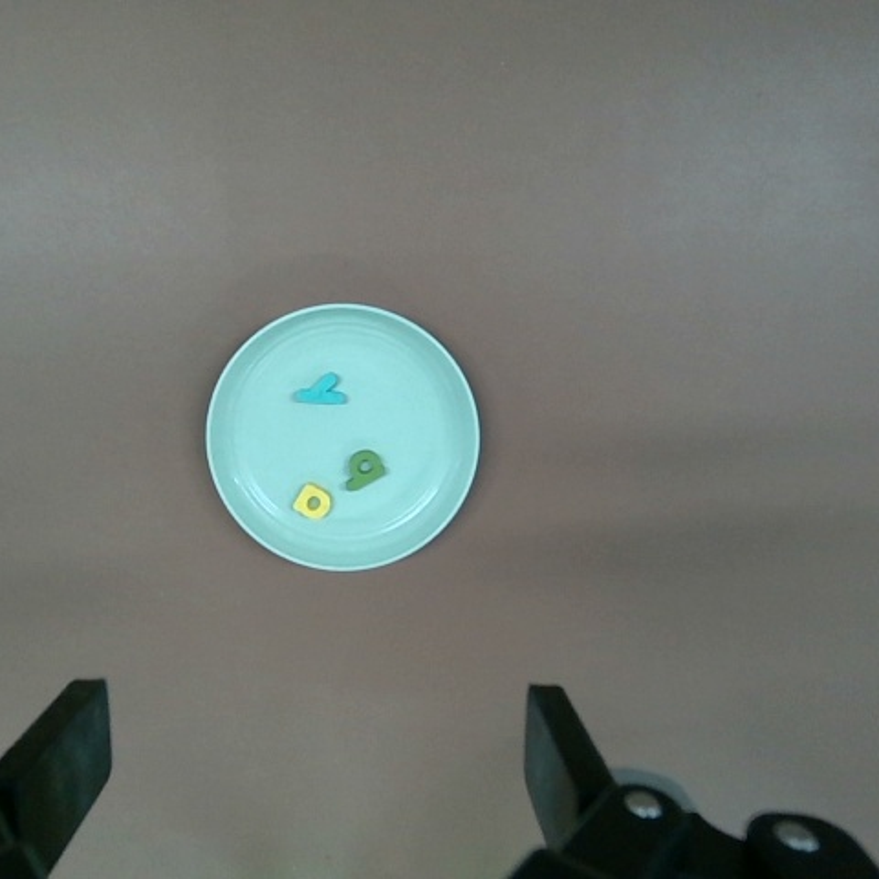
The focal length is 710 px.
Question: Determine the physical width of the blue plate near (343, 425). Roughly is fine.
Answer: 20 cm

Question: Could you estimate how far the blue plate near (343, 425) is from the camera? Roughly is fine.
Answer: That's 53 cm.

